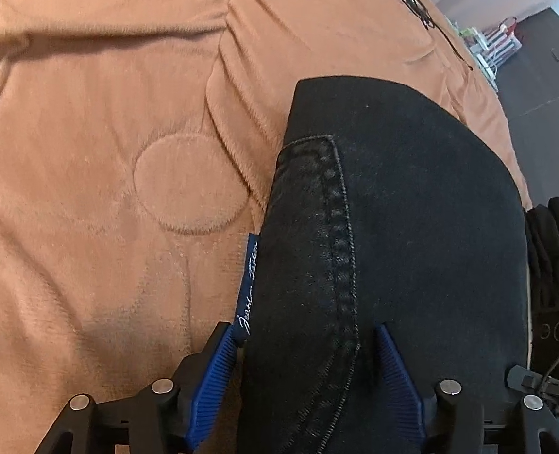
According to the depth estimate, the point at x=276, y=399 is 89 mm from the camera.
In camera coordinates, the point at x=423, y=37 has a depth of 408 mm.
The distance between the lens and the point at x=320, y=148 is 119 mm.
